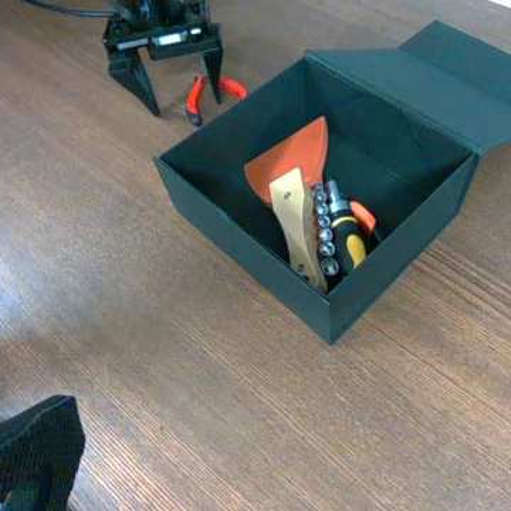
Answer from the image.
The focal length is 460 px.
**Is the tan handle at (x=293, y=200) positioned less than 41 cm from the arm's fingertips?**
Yes

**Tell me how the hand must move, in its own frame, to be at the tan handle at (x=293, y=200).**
Left 1.1 cm, then down 5.5 cm, then forward 31.8 cm

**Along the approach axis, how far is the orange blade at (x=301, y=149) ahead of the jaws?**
~36.4 cm

